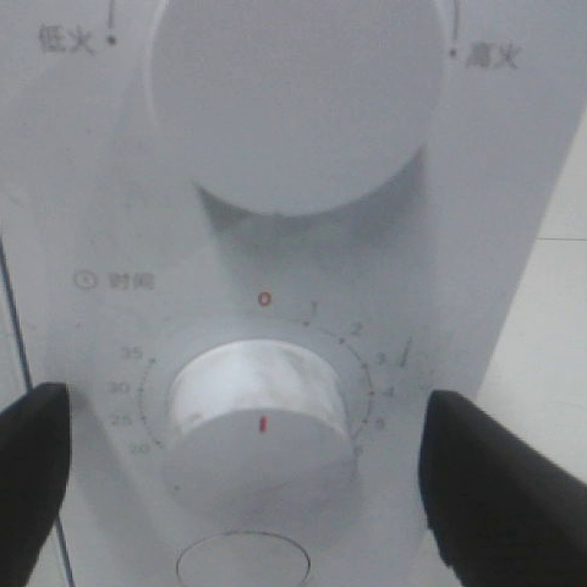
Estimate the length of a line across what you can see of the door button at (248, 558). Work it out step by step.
Physical span ≈ 3.3 cm
Edge pixels: (180, 558), (308, 558)
Apparent span = 308 − 180 = 128 px
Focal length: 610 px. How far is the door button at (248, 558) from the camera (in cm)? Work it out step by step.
Depth = focal length × physical span / apparent span = 610 × 3.3 / 128 = 15.7 cm
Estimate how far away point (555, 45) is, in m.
0.090
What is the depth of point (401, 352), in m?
0.122
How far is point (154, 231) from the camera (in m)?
0.105
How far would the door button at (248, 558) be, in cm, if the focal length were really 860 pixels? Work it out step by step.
Depth = focal length × physical span / apparent span = 860 × 3.3 / 128 = 22.2 cm
